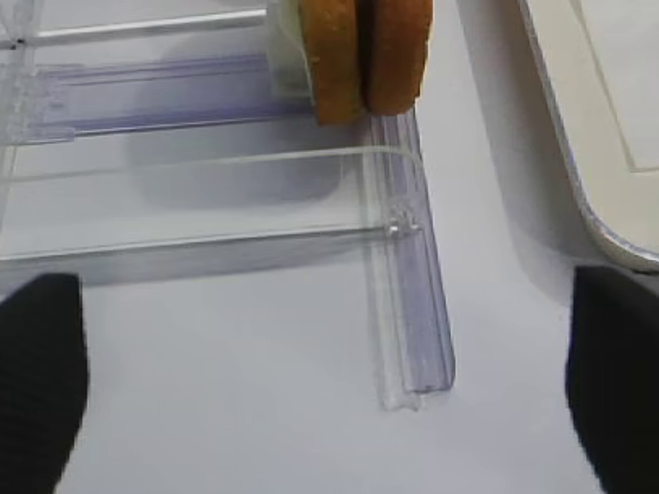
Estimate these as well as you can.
Suppose the photo fades out column by column, beginning on the left. Is the cream tray at (561, 100) gone before the middle of the picture?

no

Say someone nudges the cream tray at (561, 100) straight toward the middle of the picture. Would it slide right or left?

left

